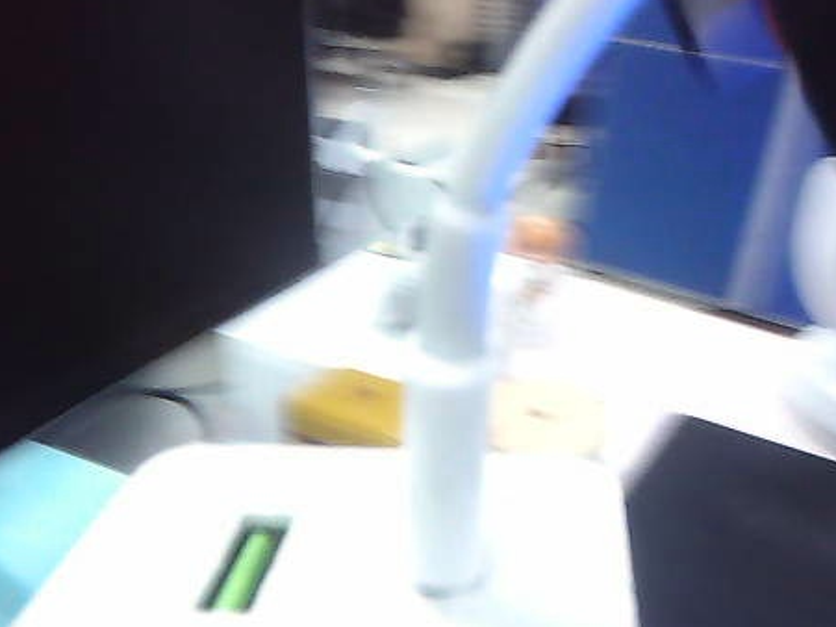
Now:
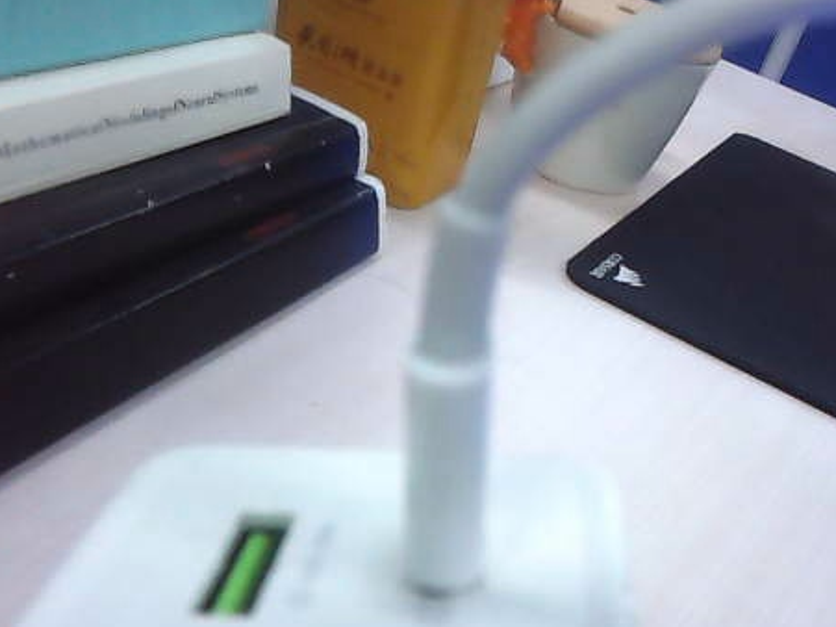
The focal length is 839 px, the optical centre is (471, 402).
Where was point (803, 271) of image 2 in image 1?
[714, 596]
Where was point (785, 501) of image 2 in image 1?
out of view
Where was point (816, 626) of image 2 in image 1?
out of view
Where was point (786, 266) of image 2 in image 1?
[700, 594]
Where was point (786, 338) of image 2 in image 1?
out of view
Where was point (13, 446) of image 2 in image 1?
out of view
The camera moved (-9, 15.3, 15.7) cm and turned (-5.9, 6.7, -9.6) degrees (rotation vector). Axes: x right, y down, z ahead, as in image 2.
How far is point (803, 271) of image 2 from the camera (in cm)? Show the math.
Match in image 1: (714, 596)
Lens distortion: small
With the camera's turn undone = (714, 596) rotated by (5.9, -6.7, 9.6) degrees = (581, 531)
Parallax in y = 531 - 271 = 260 px
Pixels from centre = 531 - 402 = 129 px
Depth = (focal length * move down - pixels from centre * move ahead) / parallax = (839 * 15.3 - 129 * 15.7) / 260 = (12836.7 - 2025.3) / 260 = 10811.4 / 260 = 41.6 cm
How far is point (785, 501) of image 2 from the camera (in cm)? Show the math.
Match in image 1: out of view, so can't triangulate
Depth: about 27.5 cm
